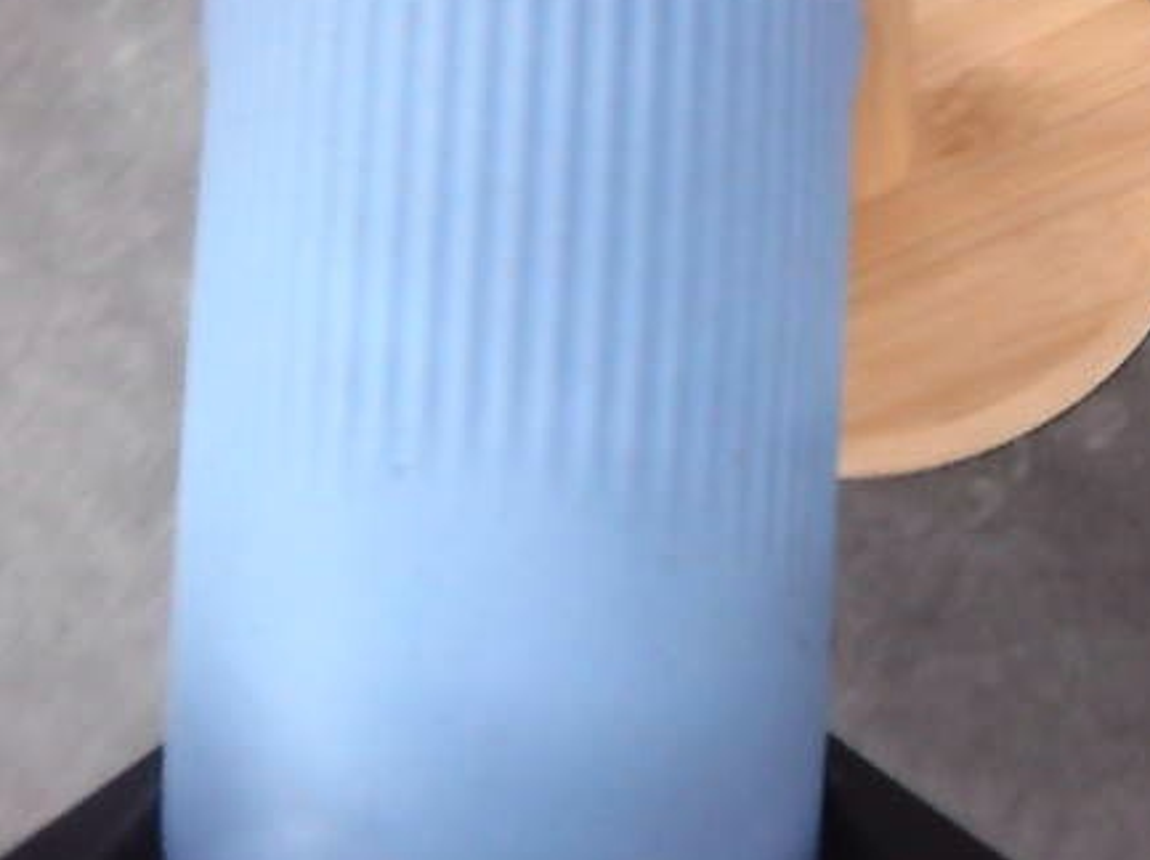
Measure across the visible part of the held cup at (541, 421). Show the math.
True span ~ 5.4 cm
Edges: (186, 404), (836, 436)
Span in pixels = sqrt((836 - 186)**2 + (436 - 404)**2) = 651 px
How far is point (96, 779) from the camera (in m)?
0.315
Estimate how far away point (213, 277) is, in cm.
10.1
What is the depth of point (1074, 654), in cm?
25.0
